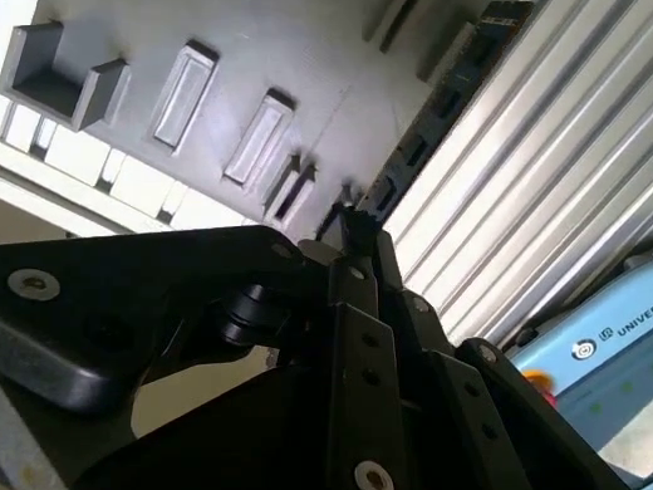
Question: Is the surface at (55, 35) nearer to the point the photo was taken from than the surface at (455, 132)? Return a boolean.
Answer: true

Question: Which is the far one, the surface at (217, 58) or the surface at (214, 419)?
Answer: the surface at (217, 58)

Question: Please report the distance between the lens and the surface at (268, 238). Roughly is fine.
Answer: roughly 11 cm

